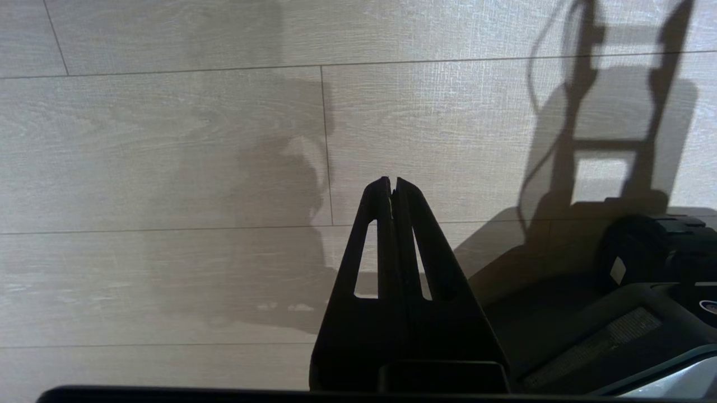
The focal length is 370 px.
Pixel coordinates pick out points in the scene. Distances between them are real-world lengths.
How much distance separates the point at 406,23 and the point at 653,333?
0.35 meters

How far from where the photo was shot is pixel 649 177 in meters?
0.44

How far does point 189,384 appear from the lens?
0.58 meters

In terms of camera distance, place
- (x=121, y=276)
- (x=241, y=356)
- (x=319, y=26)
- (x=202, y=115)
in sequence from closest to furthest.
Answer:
(x=319, y=26) → (x=202, y=115) → (x=121, y=276) → (x=241, y=356)

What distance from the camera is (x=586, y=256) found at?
1.589 feet

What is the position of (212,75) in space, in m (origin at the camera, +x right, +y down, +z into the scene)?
(-0.166, -0.143, 0.405)

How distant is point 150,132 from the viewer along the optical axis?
16.97 inches

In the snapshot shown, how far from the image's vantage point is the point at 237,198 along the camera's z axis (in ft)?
1.51

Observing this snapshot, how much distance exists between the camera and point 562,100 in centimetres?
40.8

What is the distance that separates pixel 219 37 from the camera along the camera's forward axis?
39.0 cm

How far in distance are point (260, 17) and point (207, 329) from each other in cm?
43.5

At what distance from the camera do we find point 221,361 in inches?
22.22

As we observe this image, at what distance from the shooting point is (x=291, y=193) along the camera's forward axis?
0.46m

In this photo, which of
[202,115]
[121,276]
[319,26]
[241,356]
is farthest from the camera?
[241,356]

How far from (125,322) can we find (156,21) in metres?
0.43

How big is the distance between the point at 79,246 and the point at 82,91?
0.702 feet

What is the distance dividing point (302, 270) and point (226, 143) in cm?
19.5

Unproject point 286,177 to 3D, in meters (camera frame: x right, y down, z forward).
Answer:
(-0.091, -0.033, 0.449)

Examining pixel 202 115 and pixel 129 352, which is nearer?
pixel 202 115

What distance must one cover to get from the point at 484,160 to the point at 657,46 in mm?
209

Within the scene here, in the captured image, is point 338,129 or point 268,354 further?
point 268,354

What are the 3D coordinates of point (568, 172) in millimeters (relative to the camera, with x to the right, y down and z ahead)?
(252, -38, 440)

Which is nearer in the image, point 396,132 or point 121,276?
point 396,132
